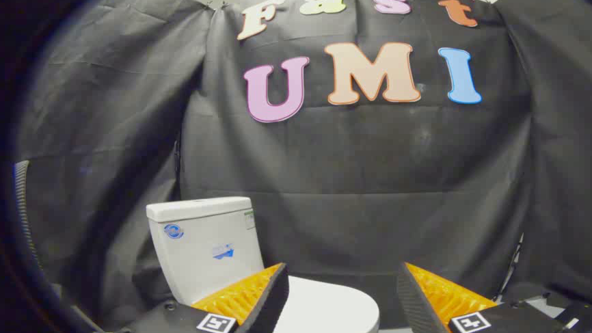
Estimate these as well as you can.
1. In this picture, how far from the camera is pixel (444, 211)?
~667 mm
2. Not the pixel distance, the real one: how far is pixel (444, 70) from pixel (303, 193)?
~771 mm
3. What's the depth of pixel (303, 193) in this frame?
~830 mm
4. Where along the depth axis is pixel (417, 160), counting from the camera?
~696 mm
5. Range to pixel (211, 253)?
~564 mm
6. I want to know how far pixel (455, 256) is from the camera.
~623 mm
